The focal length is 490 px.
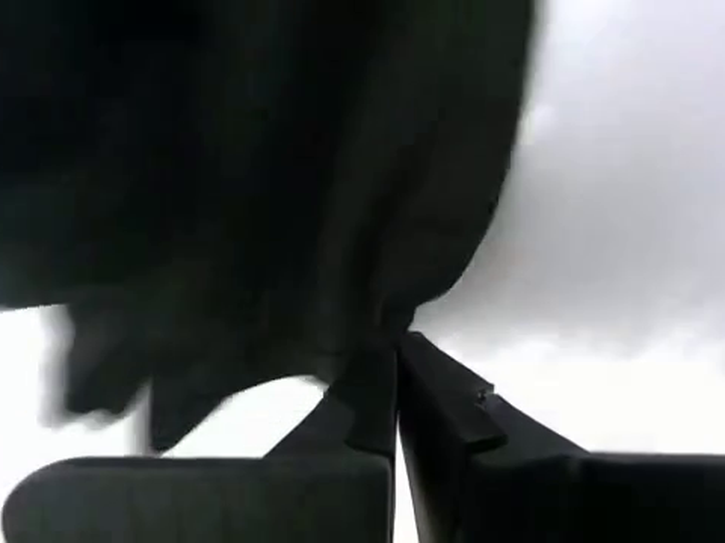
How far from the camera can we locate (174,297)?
15.8 centimetres

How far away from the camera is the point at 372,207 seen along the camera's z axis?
127 mm

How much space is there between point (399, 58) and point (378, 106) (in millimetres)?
12

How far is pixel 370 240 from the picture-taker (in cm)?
13.1

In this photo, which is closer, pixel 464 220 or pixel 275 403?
pixel 464 220

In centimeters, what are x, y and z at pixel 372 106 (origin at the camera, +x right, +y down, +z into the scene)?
(0.2, -3.9, 11.7)

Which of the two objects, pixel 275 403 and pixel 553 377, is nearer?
pixel 553 377

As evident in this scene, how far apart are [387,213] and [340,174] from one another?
16 mm

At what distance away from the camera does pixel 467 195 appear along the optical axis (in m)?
0.120

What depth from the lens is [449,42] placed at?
108 millimetres

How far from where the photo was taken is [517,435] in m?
0.062

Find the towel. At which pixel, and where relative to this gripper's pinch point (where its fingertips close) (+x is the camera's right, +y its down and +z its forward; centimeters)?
[379,249], offset (-0.2, -2.6, 2.2)

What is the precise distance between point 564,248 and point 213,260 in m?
0.099

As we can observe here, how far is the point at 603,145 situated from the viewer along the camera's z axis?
0.106 metres

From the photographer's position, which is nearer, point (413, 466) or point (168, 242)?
point (413, 466)

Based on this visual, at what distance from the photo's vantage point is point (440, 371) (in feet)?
0.269

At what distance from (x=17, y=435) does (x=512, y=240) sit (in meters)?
0.241

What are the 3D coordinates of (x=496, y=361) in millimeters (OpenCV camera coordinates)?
(35, 24, 130)
